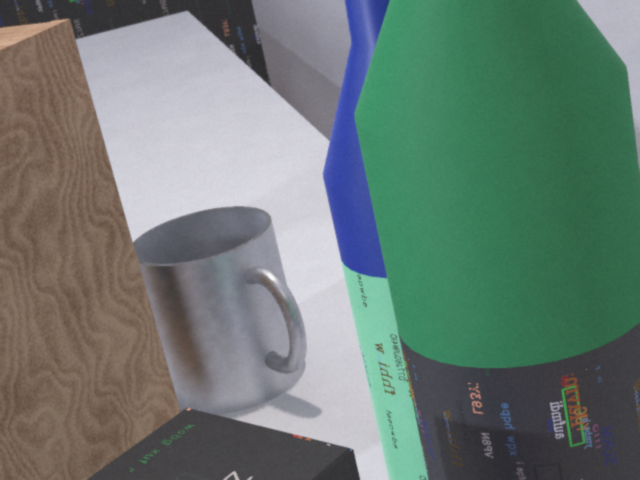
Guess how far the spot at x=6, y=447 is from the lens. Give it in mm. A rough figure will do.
583

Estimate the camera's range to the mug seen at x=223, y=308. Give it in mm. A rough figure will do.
709

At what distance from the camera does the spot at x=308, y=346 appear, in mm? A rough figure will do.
792

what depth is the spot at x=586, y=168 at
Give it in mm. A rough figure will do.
372

